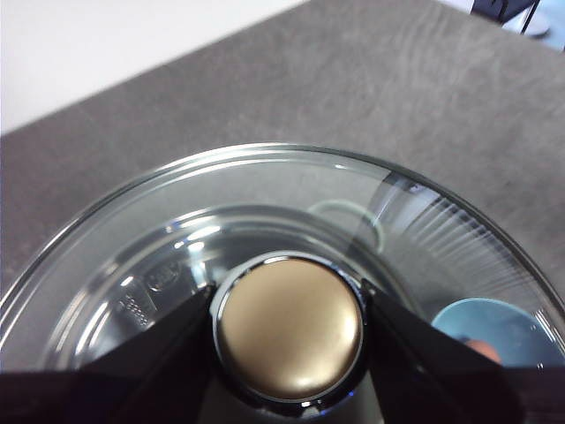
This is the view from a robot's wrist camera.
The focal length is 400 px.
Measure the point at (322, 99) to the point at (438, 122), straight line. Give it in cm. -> About 17.6cm
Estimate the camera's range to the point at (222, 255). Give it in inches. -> About 7.2in
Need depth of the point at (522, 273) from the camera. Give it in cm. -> About 17.4cm
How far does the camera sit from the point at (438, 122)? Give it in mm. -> About 593mm
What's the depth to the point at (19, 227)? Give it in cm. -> About 47.8cm
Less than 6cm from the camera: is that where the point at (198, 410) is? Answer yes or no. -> No
